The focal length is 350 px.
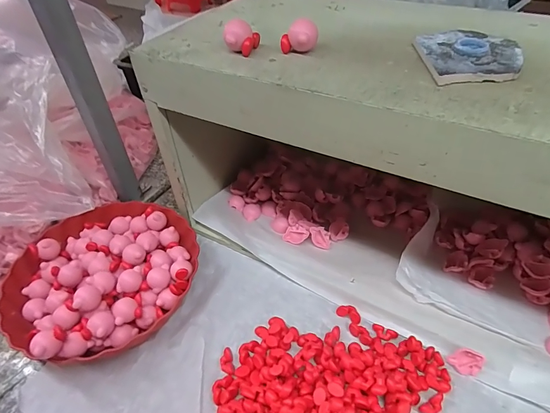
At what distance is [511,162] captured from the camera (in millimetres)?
257

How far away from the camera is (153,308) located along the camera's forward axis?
452 mm

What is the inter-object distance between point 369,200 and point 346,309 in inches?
7.72

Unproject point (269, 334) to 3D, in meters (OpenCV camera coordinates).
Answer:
(-0.007, 0.157, 0.435)

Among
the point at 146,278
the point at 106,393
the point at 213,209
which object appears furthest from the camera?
the point at 213,209

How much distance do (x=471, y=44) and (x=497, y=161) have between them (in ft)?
0.469

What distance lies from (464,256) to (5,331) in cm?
58.7

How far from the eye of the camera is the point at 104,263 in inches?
18.87

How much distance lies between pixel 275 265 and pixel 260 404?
0.611 ft

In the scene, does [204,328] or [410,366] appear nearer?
[410,366]

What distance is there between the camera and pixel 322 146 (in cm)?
33.3

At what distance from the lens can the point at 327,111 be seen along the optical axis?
1.006 ft

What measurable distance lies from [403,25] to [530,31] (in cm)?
12.7

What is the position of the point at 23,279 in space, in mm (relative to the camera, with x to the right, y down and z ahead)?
(-334, 97, 470)

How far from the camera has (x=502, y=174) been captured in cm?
26.4

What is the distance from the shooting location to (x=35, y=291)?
0.474 meters

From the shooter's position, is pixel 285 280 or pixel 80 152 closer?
pixel 285 280

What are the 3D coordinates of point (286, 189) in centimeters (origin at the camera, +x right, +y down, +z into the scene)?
(1.8, -2.8, 58.0)

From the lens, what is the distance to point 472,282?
18.26 inches

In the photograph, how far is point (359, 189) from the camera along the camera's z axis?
59.1 cm

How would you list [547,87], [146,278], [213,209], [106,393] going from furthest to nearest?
[213,209] > [146,278] > [106,393] > [547,87]

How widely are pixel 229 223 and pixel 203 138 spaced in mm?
138

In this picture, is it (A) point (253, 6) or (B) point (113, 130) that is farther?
(B) point (113, 130)
